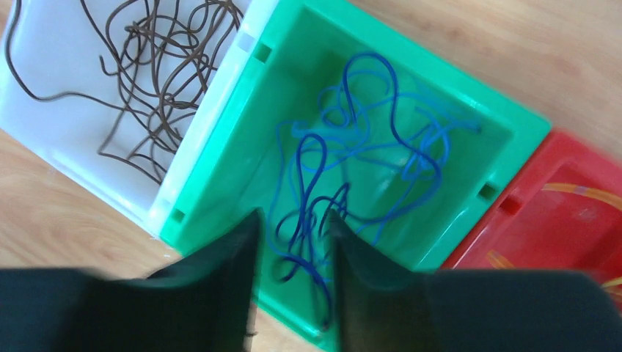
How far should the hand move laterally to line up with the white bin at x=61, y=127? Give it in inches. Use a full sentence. The off-center distance of the white bin at x=61, y=127 from the gripper centerline is 6.2 inches to the left.
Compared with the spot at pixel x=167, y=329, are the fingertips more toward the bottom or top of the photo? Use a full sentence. The fingertips are nearer the top of the photo than the spot at pixel x=167, y=329.
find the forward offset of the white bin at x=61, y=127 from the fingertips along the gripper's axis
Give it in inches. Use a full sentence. The along-axis distance from the fingertips to the white bin at x=61, y=127 works out to 2.9 inches.
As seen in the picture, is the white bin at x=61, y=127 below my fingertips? No.
